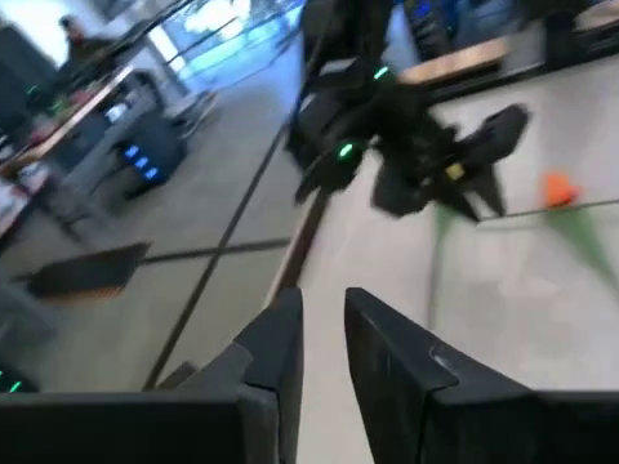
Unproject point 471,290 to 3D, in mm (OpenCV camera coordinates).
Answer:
(183, 67, 486)

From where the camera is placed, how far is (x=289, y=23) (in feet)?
15.92

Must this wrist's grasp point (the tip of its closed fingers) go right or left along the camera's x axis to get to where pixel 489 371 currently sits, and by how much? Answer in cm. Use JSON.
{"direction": "right", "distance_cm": 2.4}

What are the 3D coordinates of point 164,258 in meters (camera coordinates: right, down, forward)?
(-0.927, 0.169, 2.604)

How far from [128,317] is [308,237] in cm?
200.6

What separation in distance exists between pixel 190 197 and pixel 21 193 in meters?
1.44

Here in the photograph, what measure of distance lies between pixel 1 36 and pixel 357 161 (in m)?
4.00

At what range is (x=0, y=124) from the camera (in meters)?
3.05

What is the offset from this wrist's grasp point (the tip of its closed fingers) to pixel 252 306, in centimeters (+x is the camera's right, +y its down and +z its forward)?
(-27.0, 32.1, 179.7)

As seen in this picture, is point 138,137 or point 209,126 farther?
point 209,126

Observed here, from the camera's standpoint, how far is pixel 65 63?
334.5 centimetres

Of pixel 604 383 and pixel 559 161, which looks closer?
pixel 604 383

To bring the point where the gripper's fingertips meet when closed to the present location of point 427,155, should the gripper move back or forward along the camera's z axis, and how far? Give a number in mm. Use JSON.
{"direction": "forward", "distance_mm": 272}

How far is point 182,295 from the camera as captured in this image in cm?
222.4

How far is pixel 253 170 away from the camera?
2.88 metres

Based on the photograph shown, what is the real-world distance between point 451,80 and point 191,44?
498.5 cm

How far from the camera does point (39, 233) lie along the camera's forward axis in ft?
13.55

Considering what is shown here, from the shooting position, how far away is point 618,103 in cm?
58.3

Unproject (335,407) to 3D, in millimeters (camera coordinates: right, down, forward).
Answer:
(28, 194, 458)

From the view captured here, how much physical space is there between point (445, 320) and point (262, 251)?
1738mm

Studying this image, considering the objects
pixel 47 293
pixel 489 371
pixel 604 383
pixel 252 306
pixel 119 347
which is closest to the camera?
pixel 489 371

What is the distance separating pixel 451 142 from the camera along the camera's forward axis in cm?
39.5

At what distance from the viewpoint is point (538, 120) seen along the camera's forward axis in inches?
24.83

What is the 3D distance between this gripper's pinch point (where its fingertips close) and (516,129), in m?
0.32

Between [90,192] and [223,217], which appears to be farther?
[90,192]

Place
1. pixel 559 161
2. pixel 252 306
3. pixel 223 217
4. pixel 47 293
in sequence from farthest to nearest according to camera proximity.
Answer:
1. pixel 47 293
2. pixel 223 217
3. pixel 252 306
4. pixel 559 161

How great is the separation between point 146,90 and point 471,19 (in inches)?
106.69
